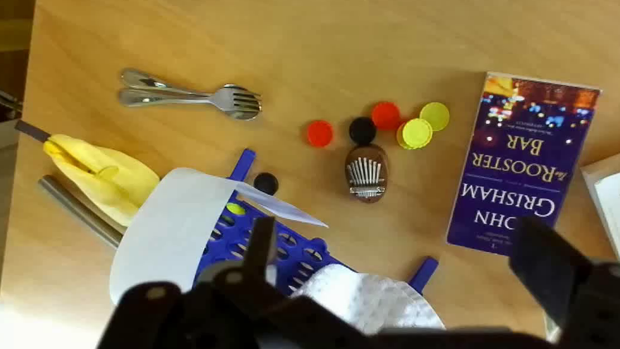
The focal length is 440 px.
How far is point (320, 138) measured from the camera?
519mm

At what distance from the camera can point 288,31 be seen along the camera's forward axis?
19.49 inches

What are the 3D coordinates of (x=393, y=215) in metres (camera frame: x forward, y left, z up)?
(0.534, -0.101, -0.050)

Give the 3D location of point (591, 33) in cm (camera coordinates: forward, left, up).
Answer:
(42.2, -27.1, 13.5)

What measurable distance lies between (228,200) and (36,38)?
0.401m

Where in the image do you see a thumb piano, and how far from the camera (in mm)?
[367, 172], 496 mm

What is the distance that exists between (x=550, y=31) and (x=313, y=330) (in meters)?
0.449

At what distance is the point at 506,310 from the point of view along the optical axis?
535 millimetres

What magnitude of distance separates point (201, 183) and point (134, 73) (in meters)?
0.261

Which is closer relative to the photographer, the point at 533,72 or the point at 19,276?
the point at 533,72

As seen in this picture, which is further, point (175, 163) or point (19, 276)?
point (19, 276)

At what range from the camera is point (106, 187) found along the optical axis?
0.563 m

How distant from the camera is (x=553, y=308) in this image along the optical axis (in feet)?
0.433

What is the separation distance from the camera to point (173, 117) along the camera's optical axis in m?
0.565

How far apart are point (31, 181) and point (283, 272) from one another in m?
0.445

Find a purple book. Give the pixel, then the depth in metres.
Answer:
[520, 163], 0.450 metres

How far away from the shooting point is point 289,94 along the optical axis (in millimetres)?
517

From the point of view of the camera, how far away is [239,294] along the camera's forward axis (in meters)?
0.107
